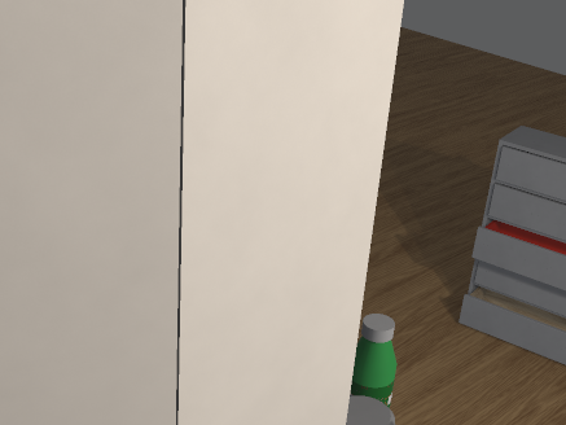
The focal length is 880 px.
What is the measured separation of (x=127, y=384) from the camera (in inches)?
18.84

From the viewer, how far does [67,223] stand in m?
0.427

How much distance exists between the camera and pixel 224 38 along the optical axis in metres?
0.432

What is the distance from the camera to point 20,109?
39.7 cm

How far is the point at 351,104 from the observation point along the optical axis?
20.16 inches

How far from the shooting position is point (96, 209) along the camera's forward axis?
1.407 ft

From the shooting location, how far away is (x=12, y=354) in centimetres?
44.8
